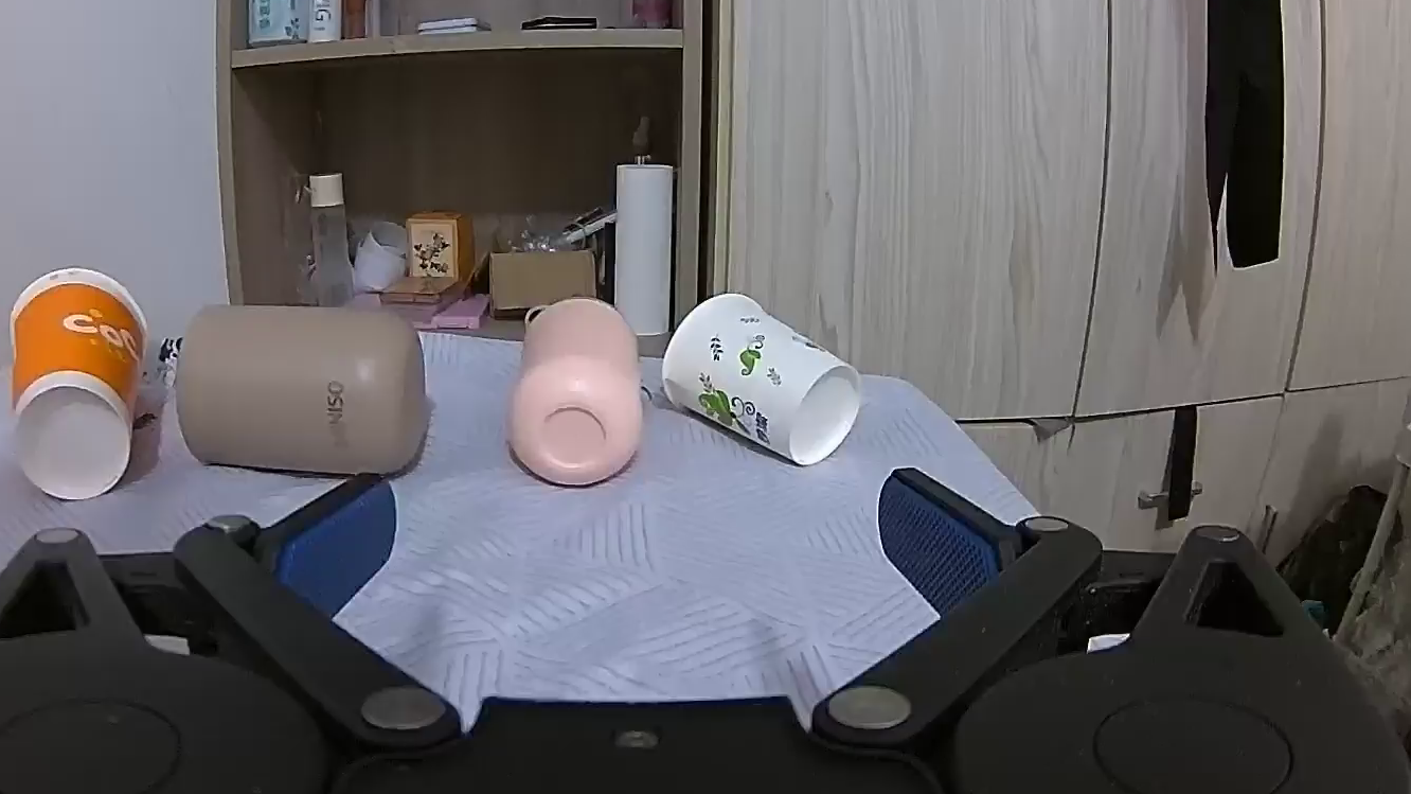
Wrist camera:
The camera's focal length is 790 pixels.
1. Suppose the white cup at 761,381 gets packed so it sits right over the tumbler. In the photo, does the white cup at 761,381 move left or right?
left
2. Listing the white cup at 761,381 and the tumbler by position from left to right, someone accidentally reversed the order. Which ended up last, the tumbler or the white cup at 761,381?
the tumbler
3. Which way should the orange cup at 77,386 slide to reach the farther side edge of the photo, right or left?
right
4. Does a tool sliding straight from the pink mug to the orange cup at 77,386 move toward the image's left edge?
yes
